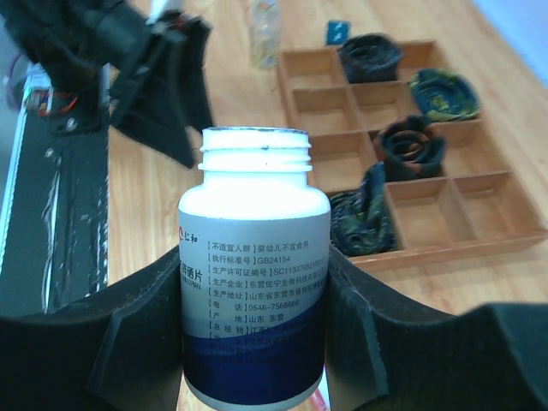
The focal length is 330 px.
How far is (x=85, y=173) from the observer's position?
44.6cm

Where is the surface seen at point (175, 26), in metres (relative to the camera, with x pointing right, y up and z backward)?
(-0.085, 0.158, -0.293)

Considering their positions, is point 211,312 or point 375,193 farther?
point 375,193

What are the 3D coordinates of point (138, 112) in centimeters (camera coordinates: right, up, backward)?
(-11.8, 8.0, -29.3)

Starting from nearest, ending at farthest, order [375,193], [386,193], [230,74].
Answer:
[375,193] → [386,193] → [230,74]

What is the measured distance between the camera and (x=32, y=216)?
16.23 inches

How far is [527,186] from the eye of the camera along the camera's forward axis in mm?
456

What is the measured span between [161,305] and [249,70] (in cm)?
52.0

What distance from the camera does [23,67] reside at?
53.9 centimetres

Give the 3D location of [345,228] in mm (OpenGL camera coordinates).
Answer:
(77, -26, -349)

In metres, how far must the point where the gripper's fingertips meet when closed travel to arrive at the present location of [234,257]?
0.059

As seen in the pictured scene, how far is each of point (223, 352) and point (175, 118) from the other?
246mm

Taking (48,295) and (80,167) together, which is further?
(80,167)

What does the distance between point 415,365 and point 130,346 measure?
6.0cm

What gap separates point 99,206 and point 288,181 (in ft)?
1.301

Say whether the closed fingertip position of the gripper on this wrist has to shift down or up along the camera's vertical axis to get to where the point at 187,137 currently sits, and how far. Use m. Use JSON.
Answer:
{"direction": "up", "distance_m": 0.081}

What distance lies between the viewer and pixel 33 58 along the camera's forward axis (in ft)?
1.378

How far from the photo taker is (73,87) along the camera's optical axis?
1.604 ft

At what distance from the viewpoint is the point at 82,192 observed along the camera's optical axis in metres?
0.433

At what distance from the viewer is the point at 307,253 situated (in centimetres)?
9.6

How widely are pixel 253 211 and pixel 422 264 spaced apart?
363 millimetres

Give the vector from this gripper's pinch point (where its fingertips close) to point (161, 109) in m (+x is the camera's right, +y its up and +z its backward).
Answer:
(-0.091, 0.103, -0.145)

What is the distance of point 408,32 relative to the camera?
611 mm

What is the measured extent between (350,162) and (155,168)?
26.9 cm

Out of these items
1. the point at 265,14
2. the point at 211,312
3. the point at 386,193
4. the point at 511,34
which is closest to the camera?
the point at 211,312

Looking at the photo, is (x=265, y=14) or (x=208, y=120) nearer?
(x=208, y=120)

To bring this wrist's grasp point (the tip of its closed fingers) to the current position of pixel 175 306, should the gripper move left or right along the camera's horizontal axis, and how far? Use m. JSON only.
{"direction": "left", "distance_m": 0.025}
